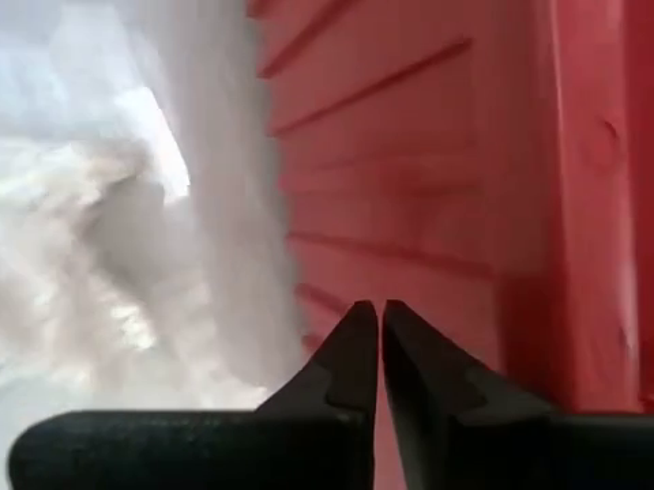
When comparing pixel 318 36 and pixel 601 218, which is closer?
pixel 601 218

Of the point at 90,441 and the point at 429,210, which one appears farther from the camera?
the point at 429,210

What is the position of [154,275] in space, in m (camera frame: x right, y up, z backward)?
(-0.103, -0.018, -0.264)

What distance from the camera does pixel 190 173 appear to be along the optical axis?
10.62 inches

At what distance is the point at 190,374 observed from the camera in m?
0.27

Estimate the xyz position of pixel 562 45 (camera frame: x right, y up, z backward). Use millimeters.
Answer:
(38, 32, -70)

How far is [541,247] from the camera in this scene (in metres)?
0.08

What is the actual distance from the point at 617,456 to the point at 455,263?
7.4 cm

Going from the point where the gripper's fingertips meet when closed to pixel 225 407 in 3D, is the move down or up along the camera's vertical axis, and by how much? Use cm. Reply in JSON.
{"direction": "down", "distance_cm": 8.5}

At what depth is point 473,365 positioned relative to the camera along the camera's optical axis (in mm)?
71

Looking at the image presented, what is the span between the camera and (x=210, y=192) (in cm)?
27.5

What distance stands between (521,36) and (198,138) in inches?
8.98

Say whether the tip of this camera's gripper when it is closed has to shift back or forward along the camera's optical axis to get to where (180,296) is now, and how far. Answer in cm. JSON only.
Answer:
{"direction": "forward", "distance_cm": 16.1}

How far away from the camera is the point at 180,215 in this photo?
26.9 centimetres

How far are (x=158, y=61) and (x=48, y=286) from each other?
0.14 meters

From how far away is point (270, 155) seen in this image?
28.9cm

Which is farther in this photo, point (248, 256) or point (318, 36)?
point (248, 256)

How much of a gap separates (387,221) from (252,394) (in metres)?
0.20

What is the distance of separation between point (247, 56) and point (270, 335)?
18.1 cm

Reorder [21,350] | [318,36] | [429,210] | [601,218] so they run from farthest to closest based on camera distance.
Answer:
[21,350] > [318,36] > [429,210] > [601,218]

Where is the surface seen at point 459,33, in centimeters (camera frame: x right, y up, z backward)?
(2.7, 4.3, -8.8)

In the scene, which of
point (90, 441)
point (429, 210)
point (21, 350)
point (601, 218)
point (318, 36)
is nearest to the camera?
point (90, 441)

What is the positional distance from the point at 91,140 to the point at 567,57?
0.813 feet

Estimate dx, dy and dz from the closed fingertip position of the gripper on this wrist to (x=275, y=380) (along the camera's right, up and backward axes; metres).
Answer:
(-0.047, -0.072, -0.188)

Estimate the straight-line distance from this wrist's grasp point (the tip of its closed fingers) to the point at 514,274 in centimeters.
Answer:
3.5

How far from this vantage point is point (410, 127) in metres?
0.11

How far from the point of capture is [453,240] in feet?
0.34
